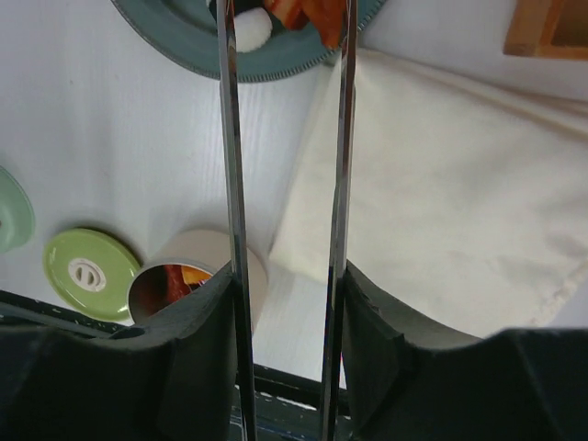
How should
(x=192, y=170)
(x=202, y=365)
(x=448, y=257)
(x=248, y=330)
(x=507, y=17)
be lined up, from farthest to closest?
(x=192, y=170)
(x=448, y=257)
(x=507, y=17)
(x=248, y=330)
(x=202, y=365)

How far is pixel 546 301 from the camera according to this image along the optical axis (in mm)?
279

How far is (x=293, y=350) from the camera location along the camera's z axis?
15.42 inches

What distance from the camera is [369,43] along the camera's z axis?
248 mm

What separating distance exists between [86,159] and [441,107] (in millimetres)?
304

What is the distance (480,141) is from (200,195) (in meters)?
0.23

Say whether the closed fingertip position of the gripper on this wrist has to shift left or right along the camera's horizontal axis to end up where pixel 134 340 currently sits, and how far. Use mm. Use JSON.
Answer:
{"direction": "left", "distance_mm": 28}

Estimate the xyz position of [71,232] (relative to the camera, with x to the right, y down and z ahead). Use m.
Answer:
(-0.222, 0.011, 0.354)

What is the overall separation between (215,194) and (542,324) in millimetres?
298

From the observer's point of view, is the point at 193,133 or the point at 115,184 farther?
the point at 115,184

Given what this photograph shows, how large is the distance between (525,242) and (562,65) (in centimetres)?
12.3

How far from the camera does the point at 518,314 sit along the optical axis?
0.957ft

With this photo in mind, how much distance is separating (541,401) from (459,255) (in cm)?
28.3

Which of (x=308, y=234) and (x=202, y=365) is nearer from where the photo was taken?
(x=202, y=365)

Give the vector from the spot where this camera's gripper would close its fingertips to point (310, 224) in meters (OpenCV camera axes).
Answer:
(0.016, -0.014, 0.152)

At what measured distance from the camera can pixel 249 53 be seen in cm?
24.8

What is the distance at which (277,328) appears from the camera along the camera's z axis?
38.1cm

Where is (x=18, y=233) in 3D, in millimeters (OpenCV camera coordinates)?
(-284, 13, 366)

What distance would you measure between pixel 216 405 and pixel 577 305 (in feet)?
1.14

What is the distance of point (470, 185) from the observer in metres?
0.26

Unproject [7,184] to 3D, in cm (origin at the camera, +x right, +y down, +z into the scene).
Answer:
(-28.1, -3.7, 34.9)

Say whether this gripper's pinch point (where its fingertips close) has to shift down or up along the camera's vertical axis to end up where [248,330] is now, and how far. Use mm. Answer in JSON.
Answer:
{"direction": "down", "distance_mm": 22}

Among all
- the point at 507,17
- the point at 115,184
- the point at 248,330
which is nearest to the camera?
the point at 248,330

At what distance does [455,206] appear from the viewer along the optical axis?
0.27 metres

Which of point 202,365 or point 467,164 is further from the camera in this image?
point 467,164

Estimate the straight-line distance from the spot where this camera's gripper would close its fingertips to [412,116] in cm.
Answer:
15.6

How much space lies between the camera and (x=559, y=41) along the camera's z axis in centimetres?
22.3
